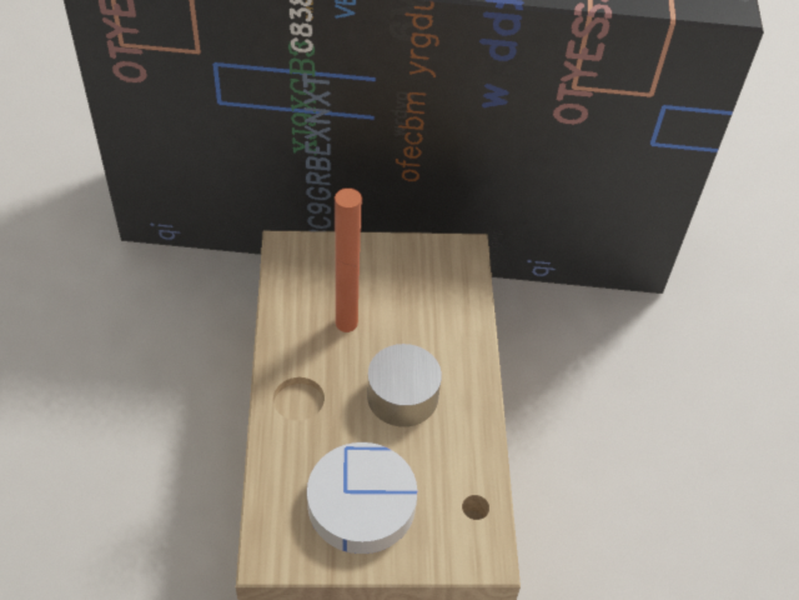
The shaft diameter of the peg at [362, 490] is 0.025 meters.
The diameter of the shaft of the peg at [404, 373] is 0.018 meters.
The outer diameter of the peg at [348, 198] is 0.006 meters.
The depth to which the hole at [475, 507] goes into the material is 0.008 meters.
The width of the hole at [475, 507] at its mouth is 0.006 meters.
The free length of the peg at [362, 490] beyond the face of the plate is 0.006 meters.
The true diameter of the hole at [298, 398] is 0.013 meters.
